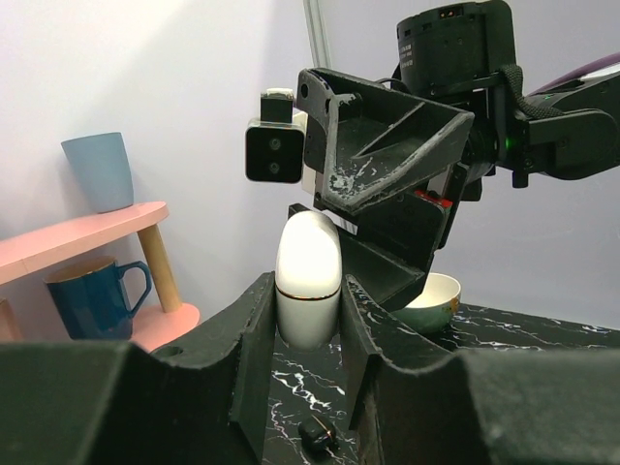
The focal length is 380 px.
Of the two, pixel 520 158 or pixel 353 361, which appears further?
pixel 520 158

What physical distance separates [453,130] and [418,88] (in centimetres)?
10.4

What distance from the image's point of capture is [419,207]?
0.634 ft

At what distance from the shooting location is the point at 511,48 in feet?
0.782

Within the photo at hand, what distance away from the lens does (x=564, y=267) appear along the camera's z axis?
2.377 ft

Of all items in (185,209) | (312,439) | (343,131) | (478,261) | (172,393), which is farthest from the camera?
(478,261)

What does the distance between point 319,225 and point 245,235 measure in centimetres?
68.5

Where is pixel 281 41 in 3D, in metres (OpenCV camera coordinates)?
(-0.066, -0.430, 0.828)

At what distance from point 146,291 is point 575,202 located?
2.413 ft

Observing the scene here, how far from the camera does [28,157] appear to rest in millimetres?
511

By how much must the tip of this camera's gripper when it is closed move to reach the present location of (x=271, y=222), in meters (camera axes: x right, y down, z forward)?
(-0.087, -0.050, 0.703)

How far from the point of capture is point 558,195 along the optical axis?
69.3 cm

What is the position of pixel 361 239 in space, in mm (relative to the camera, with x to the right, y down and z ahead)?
(29, 2, 219)

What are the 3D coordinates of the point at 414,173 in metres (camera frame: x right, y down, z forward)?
(0.040, -0.024, 0.148)

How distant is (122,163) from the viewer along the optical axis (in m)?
0.537

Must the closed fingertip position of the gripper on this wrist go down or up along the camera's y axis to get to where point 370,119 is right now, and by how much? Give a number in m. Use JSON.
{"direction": "up", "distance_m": 0.078}

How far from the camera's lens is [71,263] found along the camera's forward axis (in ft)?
1.676

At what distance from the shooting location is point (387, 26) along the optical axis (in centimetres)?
79.3

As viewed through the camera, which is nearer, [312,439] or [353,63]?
[312,439]

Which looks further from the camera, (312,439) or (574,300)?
(574,300)

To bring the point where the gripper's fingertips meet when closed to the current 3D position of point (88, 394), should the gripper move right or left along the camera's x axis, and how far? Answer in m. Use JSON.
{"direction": "left", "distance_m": 0.017}

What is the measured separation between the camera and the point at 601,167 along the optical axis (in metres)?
0.244

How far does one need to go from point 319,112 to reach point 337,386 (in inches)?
21.38

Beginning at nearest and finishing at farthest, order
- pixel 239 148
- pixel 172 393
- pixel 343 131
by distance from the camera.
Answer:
pixel 172 393 → pixel 343 131 → pixel 239 148

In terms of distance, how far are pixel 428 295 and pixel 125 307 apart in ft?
1.899

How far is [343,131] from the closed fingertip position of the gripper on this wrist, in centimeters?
7.4

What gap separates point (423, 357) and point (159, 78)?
2.260 feet
